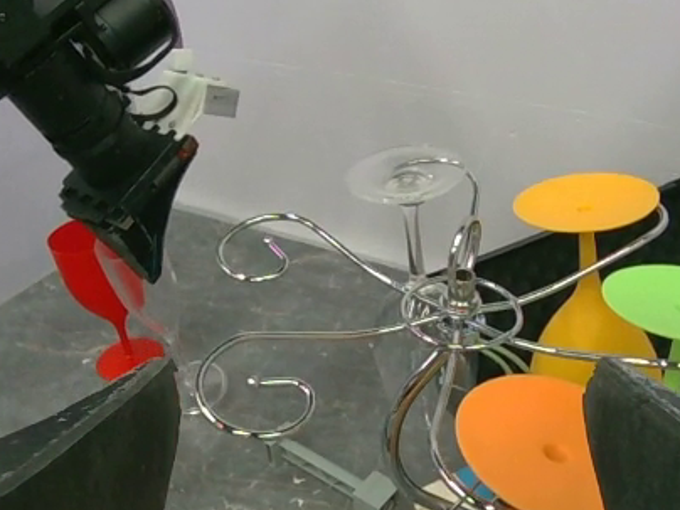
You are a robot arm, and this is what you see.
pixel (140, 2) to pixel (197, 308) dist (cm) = 47.0
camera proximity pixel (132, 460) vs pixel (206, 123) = pixel (132, 460)
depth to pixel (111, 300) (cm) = 75.6
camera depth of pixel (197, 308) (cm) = 90.9
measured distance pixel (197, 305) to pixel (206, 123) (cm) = 28.8
